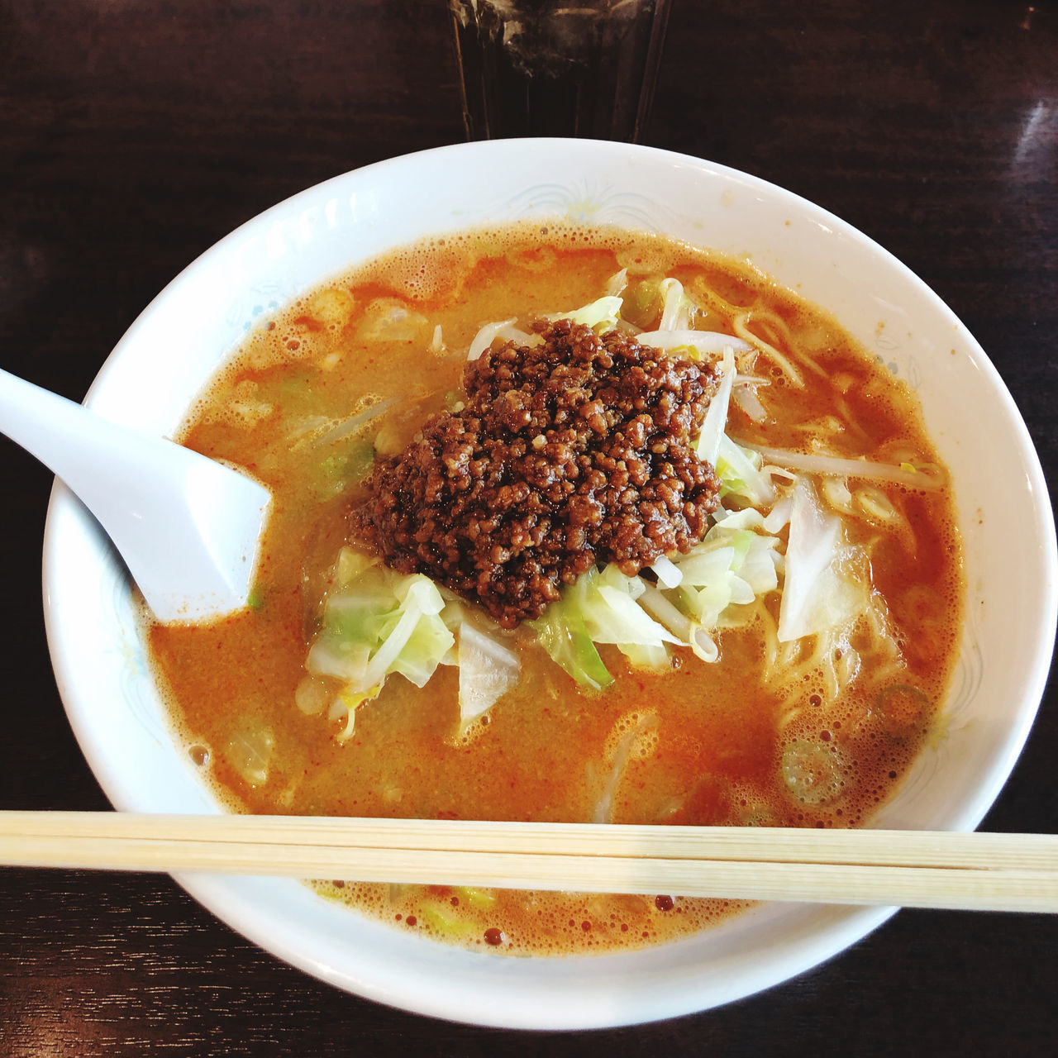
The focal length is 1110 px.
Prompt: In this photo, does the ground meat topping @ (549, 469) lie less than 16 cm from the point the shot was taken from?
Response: Nope.

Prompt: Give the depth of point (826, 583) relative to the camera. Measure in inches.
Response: I'd estimate 9.9 in.

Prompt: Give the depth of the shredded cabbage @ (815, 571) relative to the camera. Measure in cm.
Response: Depth: 25.2 cm.

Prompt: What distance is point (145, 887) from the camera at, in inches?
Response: The camera is 9.2 in from point (145, 887).

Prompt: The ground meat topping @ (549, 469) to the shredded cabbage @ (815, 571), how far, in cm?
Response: Around 7.0 cm, point to point.

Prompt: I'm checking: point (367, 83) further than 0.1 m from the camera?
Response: Yep.

